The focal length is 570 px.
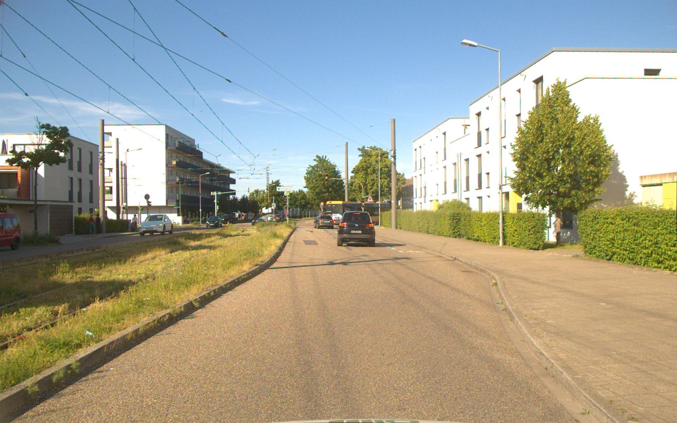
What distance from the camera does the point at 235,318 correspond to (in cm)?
821

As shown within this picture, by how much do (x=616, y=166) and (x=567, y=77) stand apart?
5.48 meters

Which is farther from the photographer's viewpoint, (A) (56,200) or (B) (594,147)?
(A) (56,200)

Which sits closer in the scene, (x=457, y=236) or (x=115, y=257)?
(x=115, y=257)

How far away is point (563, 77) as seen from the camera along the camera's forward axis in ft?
92.5

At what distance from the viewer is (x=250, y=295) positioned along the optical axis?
1052 centimetres

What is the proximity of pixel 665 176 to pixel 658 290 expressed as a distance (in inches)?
562

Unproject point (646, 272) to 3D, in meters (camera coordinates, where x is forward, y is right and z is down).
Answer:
(13.03, 6.93, 1.40)

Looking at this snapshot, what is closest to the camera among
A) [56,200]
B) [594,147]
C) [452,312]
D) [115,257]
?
[452,312]

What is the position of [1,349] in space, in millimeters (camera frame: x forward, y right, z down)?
(5551, -3337, 1317)

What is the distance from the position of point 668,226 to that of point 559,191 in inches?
388

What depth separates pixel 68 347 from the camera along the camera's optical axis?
6246mm

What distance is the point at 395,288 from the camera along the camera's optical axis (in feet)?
38.8

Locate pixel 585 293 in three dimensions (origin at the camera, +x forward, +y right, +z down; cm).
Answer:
(1003, 426, 144)

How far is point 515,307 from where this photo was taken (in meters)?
8.91

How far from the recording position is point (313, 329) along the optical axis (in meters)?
7.42

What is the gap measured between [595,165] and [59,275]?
18.5 m

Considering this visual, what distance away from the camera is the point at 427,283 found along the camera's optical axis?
12.9 metres

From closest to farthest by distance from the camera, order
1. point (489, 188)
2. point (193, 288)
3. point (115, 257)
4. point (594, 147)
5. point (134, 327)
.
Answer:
1. point (134, 327)
2. point (193, 288)
3. point (115, 257)
4. point (594, 147)
5. point (489, 188)

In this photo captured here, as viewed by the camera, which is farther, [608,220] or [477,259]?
[477,259]

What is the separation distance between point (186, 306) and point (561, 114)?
18.2 metres

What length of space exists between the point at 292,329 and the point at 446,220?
28.7 meters

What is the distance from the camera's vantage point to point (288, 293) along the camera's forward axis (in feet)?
35.5
